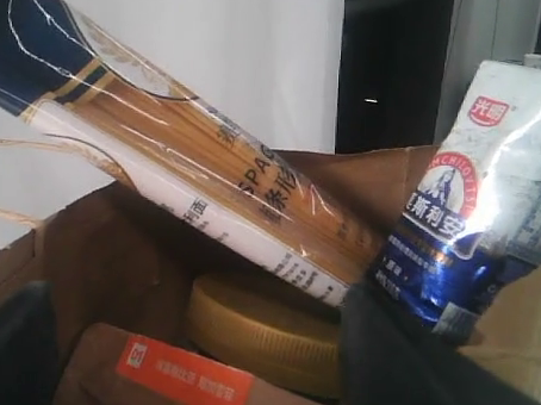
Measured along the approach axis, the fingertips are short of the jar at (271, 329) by 3.1 inches.
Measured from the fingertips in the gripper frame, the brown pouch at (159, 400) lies 0.5 inches left, 2.9 inches down and 2.4 inches forward.
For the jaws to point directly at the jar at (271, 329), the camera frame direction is down.
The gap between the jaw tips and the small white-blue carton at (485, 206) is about 5.2 inches.
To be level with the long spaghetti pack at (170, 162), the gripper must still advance 4.1 inches.
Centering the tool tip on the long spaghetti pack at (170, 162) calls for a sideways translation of 0.4 inches left.
